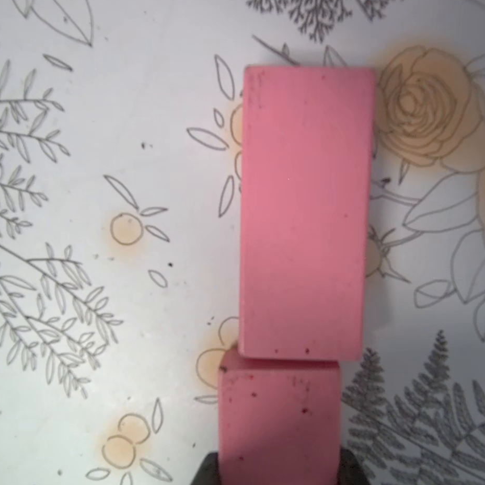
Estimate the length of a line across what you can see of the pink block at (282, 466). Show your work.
True span ≈ 2.8 cm
Edge pixels: (219, 466), (338, 466)
Span in the image = 338 - 219 = 119 px
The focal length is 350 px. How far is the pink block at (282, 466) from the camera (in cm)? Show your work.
Distance from the camera = focal length × true span / span in the image = 350 × 2.8 / 119 = 8.2 cm
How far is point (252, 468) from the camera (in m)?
0.08
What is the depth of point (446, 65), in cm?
8.9
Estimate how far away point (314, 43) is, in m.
0.09
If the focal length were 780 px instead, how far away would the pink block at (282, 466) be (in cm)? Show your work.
Distance from the camera = focal length × true span / span in the image = 780 × 2.8 / 119 = 18.4 cm
